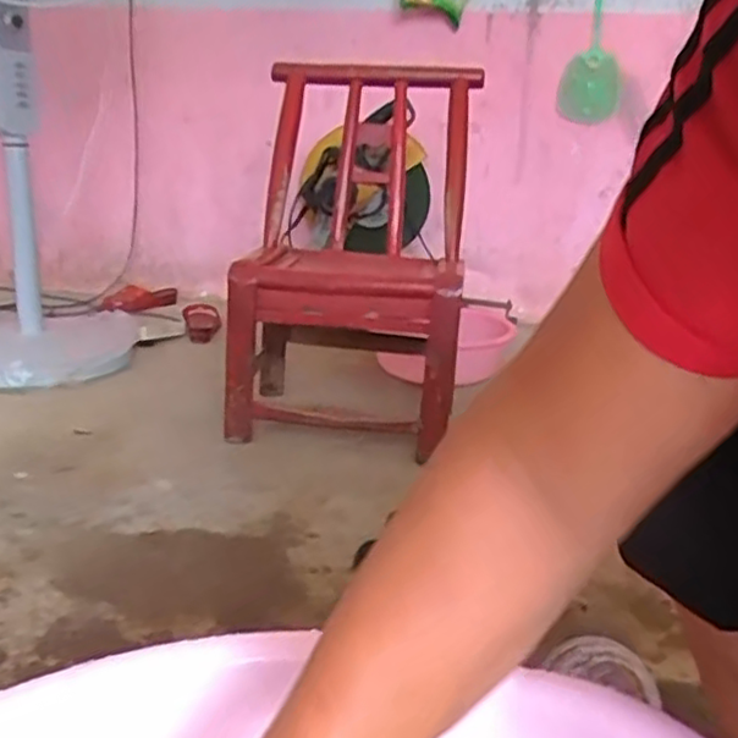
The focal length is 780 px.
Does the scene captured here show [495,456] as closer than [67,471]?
Yes

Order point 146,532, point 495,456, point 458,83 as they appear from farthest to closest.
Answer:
point 458,83 → point 146,532 → point 495,456

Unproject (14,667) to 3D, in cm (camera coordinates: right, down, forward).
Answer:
(-35.3, 29.7, 77.6)

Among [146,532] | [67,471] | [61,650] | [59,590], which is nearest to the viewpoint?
[61,650]

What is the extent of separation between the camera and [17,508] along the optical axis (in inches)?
42.25

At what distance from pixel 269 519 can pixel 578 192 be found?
121.4cm

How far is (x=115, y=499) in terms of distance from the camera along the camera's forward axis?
1.110 metres

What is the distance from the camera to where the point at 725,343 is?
0.273m

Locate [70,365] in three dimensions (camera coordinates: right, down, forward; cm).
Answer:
(-59.5, -0.6, 155.3)

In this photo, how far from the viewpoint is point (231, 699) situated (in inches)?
19.80

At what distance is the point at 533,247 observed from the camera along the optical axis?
1947mm

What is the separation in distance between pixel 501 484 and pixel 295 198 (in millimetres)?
1652

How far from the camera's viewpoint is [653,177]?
0.274 meters

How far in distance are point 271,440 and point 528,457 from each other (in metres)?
1.000

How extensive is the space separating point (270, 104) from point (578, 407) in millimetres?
2431

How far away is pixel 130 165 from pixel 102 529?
1.357 metres

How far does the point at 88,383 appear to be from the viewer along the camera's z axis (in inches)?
60.66

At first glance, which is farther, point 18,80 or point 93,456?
point 18,80

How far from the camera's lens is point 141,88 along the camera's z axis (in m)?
1.959

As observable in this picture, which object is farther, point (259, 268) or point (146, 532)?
point (259, 268)

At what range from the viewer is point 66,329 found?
5.529 ft

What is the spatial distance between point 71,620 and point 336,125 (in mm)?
1483

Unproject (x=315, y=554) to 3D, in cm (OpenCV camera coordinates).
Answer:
(-6.8, 23.6, 99.7)
